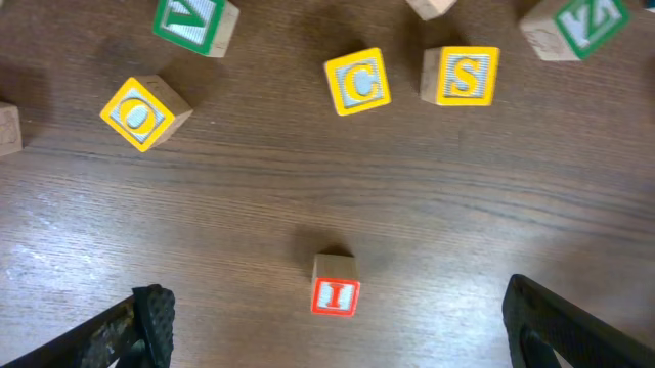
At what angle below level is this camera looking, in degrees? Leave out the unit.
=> 71
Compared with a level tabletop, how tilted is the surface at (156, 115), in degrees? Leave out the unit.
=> 5
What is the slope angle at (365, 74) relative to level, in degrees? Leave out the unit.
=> 4
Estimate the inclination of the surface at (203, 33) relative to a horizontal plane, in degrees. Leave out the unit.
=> 3
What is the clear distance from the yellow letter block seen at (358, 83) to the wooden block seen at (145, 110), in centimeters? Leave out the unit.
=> 8
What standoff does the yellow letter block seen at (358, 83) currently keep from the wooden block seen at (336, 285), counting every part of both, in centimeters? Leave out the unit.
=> 10
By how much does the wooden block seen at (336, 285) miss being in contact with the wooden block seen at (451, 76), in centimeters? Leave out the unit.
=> 12
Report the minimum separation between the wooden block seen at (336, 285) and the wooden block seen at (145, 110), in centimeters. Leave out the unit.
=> 12
